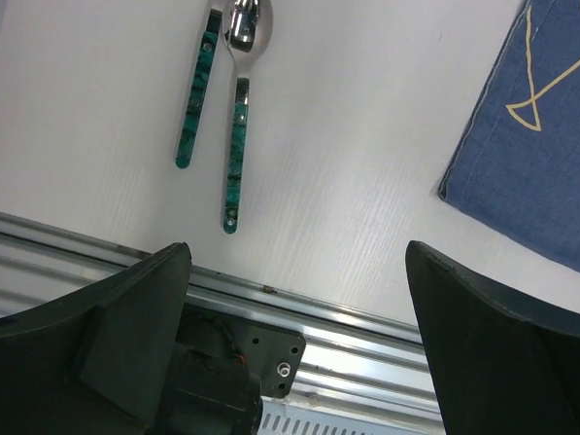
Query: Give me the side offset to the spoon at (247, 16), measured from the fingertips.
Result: left: 4.0 cm
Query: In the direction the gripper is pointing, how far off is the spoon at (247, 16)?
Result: around 22.2 cm
